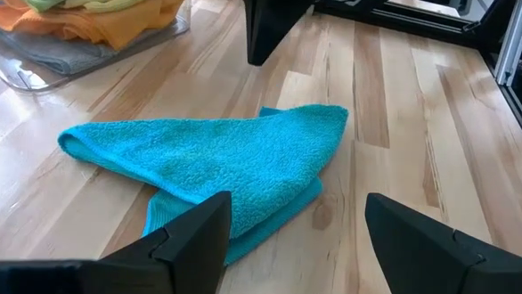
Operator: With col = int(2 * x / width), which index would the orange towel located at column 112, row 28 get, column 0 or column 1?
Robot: column 0
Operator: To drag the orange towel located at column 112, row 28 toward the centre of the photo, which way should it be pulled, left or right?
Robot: right
